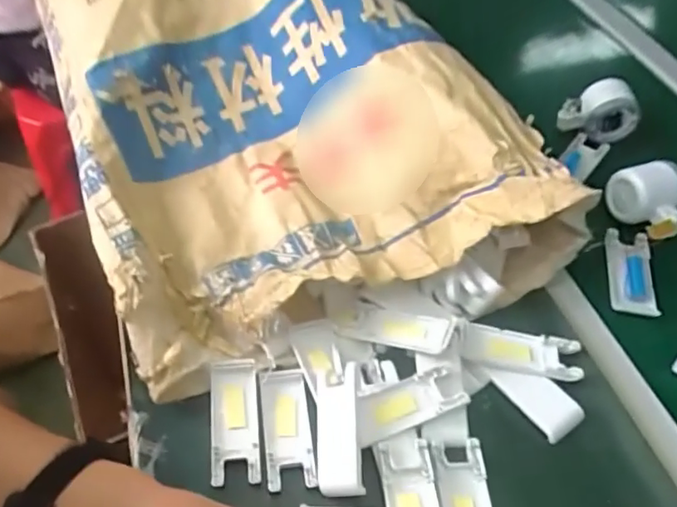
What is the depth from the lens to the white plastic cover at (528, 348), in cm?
48.6
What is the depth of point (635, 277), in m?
0.539
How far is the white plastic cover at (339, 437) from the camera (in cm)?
44.2
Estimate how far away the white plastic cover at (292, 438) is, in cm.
45.8
